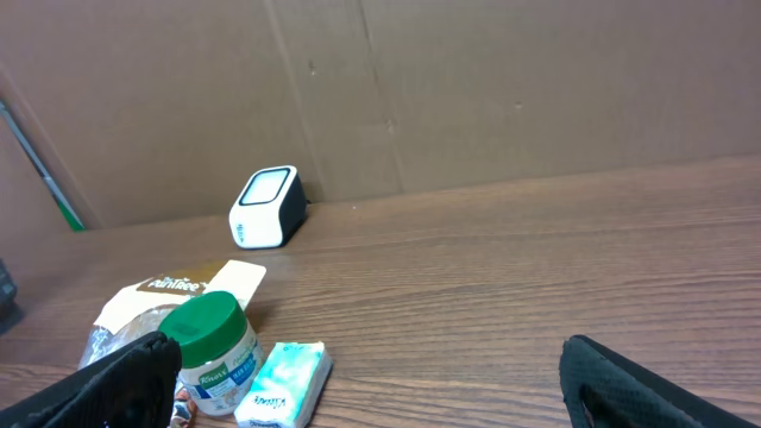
If the camera pans left, will the green lid drift toward the middle of the frame?
yes

Because of the green lid, which side of the frame is the safe lane, right or left?
right

When handing tools across in bottom-to-top image order, which of the teal wipes pack or the green lid passes over first?
the teal wipes pack

If the photo is rotated 90 degrees clockwise, which ends up farther right: the teal wipes pack or the green lid?
the green lid

